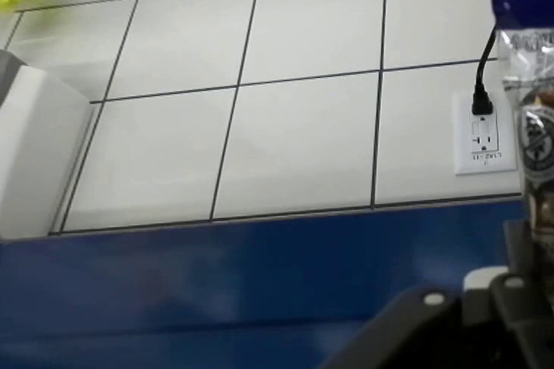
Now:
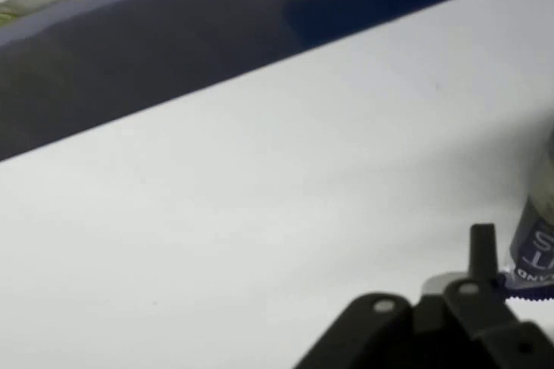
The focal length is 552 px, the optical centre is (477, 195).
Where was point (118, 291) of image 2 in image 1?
out of view
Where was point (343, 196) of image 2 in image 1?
out of view
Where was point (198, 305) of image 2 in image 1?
out of view
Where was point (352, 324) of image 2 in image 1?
on the gripper
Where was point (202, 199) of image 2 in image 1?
out of view
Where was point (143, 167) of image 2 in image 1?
out of view
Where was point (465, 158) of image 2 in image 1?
out of view
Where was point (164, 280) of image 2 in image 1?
out of view
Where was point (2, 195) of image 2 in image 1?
out of view
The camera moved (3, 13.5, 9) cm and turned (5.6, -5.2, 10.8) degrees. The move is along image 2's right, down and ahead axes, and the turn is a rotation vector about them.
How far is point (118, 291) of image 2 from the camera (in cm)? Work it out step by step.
Match in image 1: out of view, so can't triangulate
Estimated depth ≈ 21.2 cm
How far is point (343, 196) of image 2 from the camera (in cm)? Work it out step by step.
Match in image 1: out of view, so can't triangulate
Estimated depth ≈ 18.3 cm
